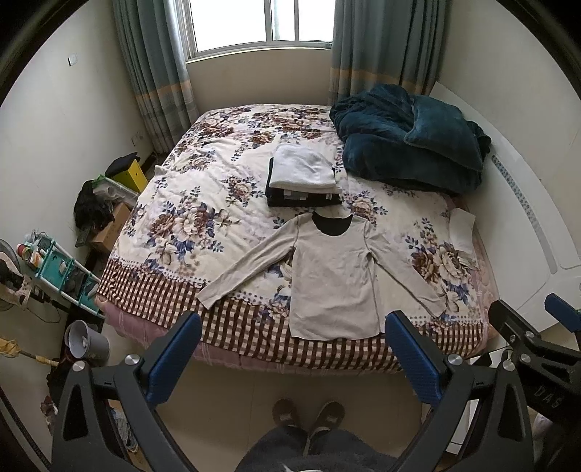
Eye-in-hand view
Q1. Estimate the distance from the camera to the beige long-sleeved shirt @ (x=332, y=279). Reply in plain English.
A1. I'd say 730 millimeters.

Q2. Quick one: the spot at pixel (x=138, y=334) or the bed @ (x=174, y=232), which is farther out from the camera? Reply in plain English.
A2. The bed @ (x=174, y=232) is more distant.

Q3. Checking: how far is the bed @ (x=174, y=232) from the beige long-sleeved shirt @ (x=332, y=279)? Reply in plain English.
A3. roughly 648 millimeters

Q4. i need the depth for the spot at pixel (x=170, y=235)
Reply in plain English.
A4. Its depth is about 823 millimeters.

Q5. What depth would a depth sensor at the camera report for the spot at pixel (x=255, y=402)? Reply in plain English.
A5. Close to 953 millimeters.

